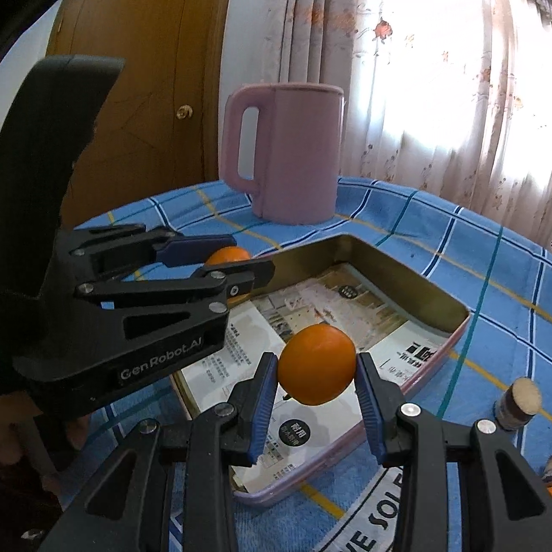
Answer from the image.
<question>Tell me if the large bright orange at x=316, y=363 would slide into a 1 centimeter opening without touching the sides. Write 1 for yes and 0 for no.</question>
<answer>0</answer>
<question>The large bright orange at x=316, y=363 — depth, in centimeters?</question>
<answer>about 10.8 centimeters</answer>
